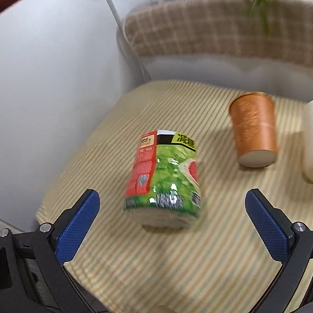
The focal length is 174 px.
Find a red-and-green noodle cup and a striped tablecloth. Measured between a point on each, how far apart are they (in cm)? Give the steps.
Red-and-green noodle cup: pixel (164, 178), depth ~ 15.5 cm
Striped tablecloth: pixel (204, 263), depth ~ 15.4 cm
Difference in the image plane ~ 10.9 cm
Depth difference = 15.5 - 15.4 = 0.1 cm
Straight-line distance = sqrt(difference in the image plane**2 + depth difference**2) = sqrt(10.9**2 + 0.1**2) = 10.9 cm
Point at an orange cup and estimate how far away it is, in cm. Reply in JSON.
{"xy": [255, 130], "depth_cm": 18.4}
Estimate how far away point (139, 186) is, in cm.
15.4
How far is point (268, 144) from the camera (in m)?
0.173
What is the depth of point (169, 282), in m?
0.147
